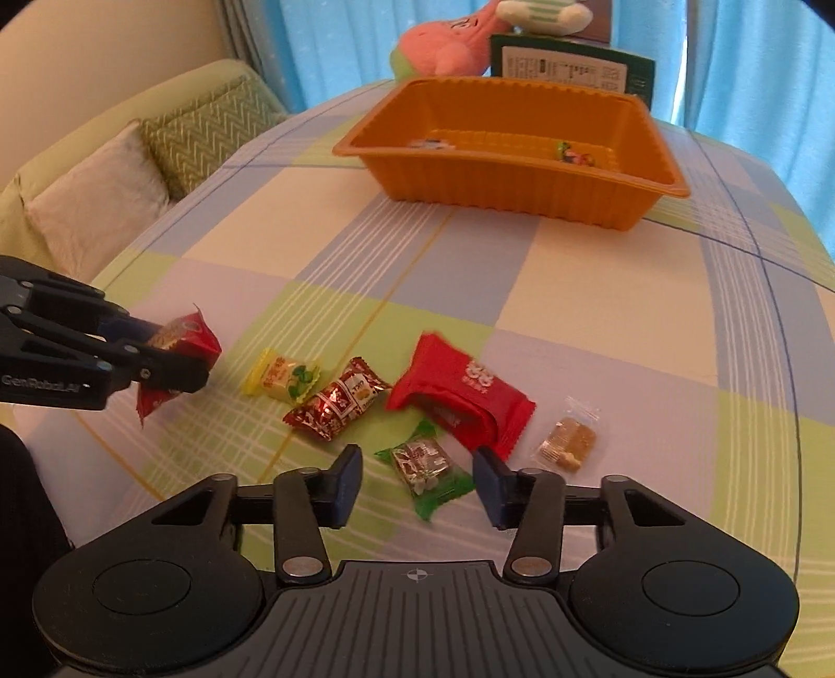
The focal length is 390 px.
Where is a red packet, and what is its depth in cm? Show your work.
Location: (465, 399)
Edge pixels: (408, 369), (521, 430)
Size in the image = √((521 - 408)² + (430 - 369)²) = 128 px
Physical size ≈ 6.0 cm
Depth = focal length · physical size / size in the image = 390 · 6.0 / 128 = 18.3 cm
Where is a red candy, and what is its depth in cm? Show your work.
Location: (340, 403)
Edge pixels: (305, 429), (373, 372)
Size in the image = √((373 - 305)² + (429 - 372)²) = 89 px
Physical size ≈ 4.4 cm
Depth = focal length · physical size / size in the image = 390 · 4.4 / 89 = 19.3 cm
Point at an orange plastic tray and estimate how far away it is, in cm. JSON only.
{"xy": [505, 128], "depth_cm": 37.4}
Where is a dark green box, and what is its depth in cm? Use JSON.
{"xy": [517, 55], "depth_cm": 34.5}
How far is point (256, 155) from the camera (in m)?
0.43
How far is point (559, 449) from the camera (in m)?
0.16
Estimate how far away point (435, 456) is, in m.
0.16
